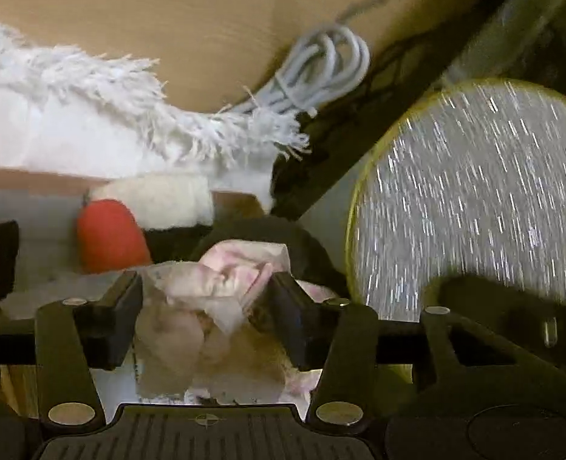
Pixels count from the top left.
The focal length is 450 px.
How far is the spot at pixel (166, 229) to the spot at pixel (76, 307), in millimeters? 138 millimeters
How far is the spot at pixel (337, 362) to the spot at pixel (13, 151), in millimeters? 217 millimeters
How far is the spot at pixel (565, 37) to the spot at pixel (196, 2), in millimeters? 262 millimeters
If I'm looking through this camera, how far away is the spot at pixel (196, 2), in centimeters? 25.1 centimeters
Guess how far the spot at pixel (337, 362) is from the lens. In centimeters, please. 7.9 centimeters
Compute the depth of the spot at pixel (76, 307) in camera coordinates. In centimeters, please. 9.5 centimeters
